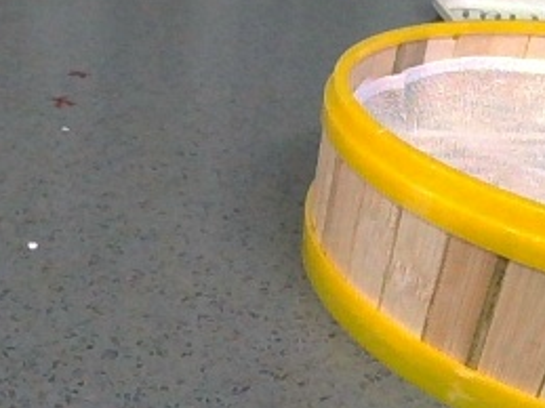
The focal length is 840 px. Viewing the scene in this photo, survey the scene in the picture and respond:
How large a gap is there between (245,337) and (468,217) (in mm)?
82

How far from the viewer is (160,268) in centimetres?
30.6

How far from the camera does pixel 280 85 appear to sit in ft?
1.670

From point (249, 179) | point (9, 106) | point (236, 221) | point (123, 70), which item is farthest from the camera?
point (123, 70)

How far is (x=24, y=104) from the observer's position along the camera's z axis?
1.448ft

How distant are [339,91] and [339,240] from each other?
0.051 m

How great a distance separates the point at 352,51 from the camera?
13.33 inches

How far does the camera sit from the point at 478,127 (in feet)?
1.269

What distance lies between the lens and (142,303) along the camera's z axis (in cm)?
28.3

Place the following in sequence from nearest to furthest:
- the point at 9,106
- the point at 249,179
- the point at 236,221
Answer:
1. the point at 236,221
2. the point at 249,179
3. the point at 9,106

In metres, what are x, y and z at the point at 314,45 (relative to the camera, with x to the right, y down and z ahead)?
(0.027, -0.108, 0.599)

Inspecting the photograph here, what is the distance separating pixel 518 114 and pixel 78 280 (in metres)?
0.218

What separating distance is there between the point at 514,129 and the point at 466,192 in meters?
0.164

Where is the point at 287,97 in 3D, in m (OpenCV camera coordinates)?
(0.007, -0.059, 0.490)

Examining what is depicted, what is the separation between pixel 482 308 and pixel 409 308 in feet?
0.081

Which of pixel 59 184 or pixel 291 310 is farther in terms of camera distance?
pixel 59 184

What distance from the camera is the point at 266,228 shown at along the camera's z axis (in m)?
0.344

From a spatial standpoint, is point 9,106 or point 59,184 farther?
point 9,106

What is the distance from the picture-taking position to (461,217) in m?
0.235

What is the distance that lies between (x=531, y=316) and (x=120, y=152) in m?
0.223

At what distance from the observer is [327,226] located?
295 mm

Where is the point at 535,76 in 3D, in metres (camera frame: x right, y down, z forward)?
(0.117, -0.057, 0.409)
